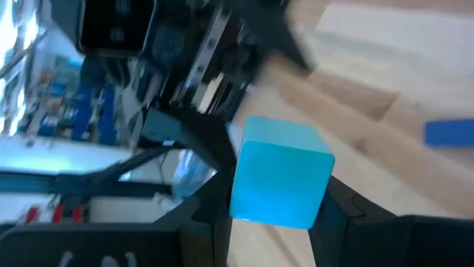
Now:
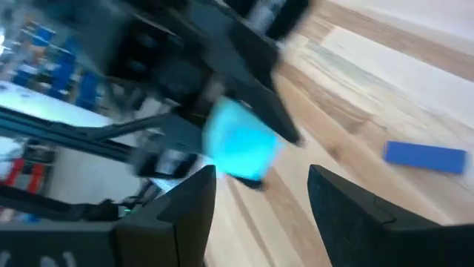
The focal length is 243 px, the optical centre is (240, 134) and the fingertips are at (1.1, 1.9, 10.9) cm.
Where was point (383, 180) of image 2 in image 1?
[430, 168]
